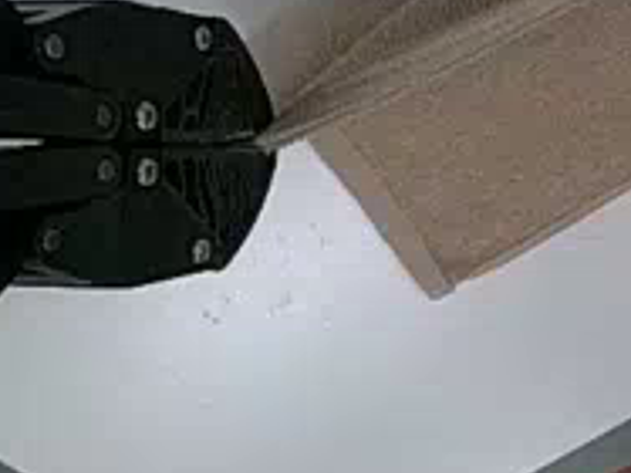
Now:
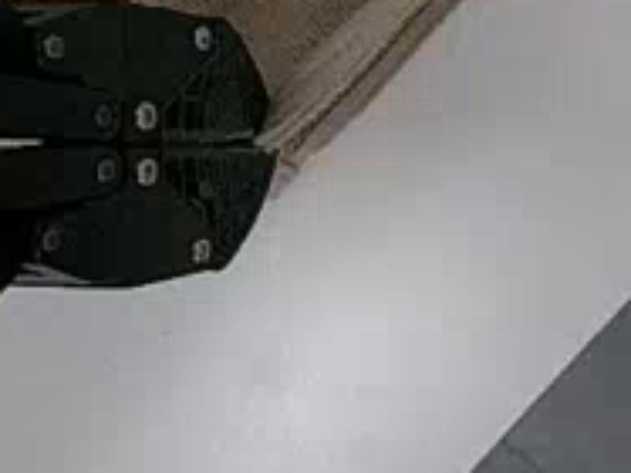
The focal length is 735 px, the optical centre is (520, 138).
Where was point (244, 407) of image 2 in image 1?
[377, 446]
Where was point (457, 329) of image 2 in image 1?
[506, 427]
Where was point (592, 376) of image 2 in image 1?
hidden
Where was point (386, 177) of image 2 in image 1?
[502, 349]
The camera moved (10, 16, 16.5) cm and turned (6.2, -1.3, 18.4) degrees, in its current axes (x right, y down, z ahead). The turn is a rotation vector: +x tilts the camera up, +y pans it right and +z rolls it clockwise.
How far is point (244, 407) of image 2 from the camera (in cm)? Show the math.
Match in image 1: (377, 446)
Lens distortion: small
With the camera's turn undone = (377, 446) rotated by (-6.2, 1.3, -18.4) degrees = (509, 571)
Shift in x = 509 - 244 = 265 px
Pixels from centre = 509 - 520 = -11 px
Depth = (focal length × move right - pixels from centre × move ahead) / shift = (735 × 10 - (-11) × 16.5) / 265 = (7350 - (-181.5)) / 265 = 7531.5 / 265 = 28.4 cm
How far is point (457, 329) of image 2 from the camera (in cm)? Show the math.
Match in image 1: (506, 427)
Lens distortion: small
With the camera's turn undone = (506, 427) rotated by (-6.2, 1.3, -18.4) degrees = (632, 509)
Shift in y = 509 - 329 = 180 px
Pixels from centre = 509 - 138 = 371 px
Depth = (focal length × move down - pixels from centre × move ahead) / shift = (735 × 16 - 371 × 16.5) / 180 = (11760 - 6121.5) / 180 = 5638.5 / 180 = 31.3 cm
